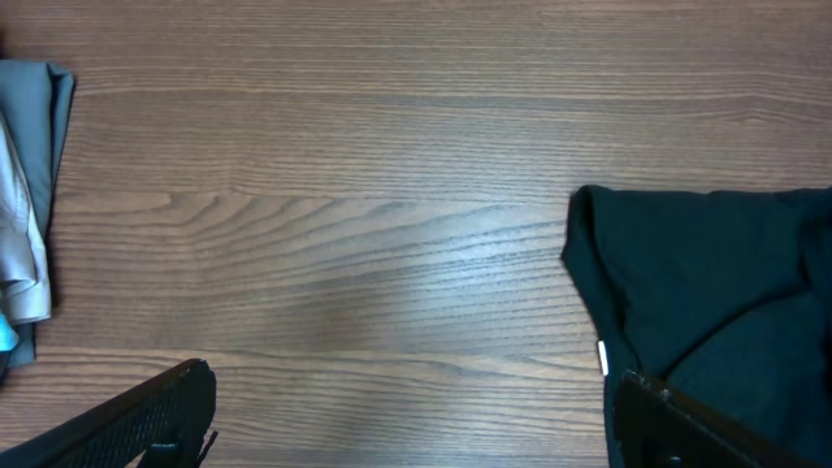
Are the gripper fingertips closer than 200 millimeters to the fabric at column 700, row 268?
nope
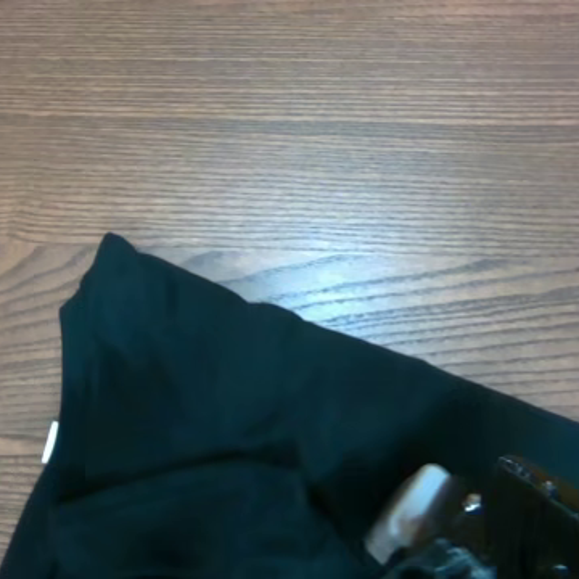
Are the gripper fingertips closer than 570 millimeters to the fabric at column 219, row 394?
yep
